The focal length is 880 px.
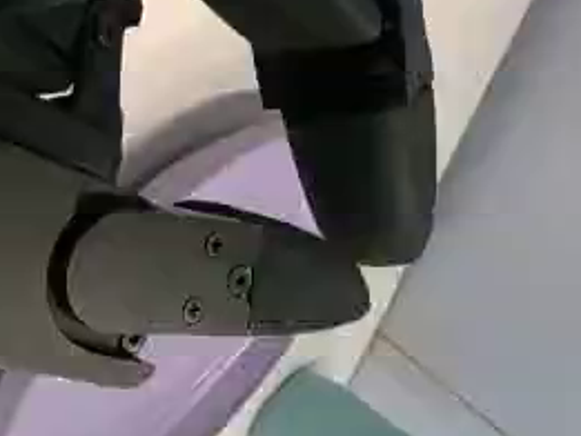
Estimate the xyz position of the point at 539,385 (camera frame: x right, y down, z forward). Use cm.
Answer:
(16.5, 11.1, 59.0)

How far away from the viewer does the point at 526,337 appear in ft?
1.930

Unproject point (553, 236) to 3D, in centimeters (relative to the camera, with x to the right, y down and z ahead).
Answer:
(16.7, 1.1, 56.0)

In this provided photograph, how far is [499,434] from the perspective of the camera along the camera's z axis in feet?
2.019

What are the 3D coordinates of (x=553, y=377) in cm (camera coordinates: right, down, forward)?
(17.2, 10.4, 58.2)

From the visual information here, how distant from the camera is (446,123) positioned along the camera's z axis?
0.538 m

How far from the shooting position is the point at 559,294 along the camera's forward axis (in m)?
0.566

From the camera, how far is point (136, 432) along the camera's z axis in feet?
1.296

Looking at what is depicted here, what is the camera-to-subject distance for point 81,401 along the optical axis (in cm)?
34.5

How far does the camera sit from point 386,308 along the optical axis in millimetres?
652

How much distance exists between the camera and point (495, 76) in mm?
559

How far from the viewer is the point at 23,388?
268 mm
